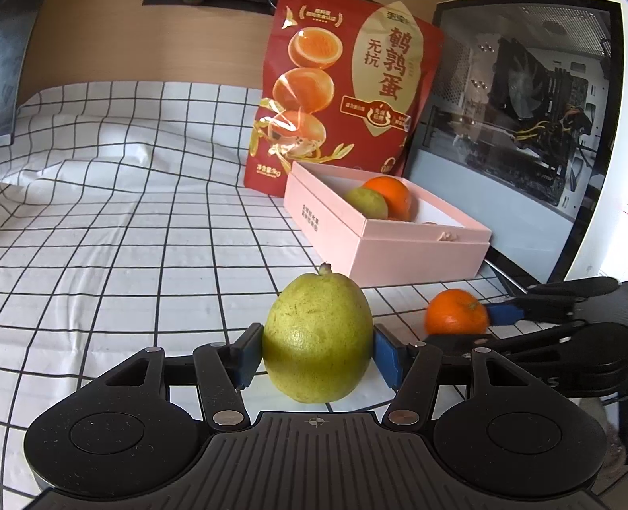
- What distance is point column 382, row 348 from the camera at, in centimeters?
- 11 cm
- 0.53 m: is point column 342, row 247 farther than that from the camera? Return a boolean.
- False
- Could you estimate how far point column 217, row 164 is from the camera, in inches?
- 17 in
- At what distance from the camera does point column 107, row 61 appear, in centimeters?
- 31 cm
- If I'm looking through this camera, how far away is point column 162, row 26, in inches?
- 13 in
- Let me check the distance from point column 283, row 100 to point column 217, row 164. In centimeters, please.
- 14 cm
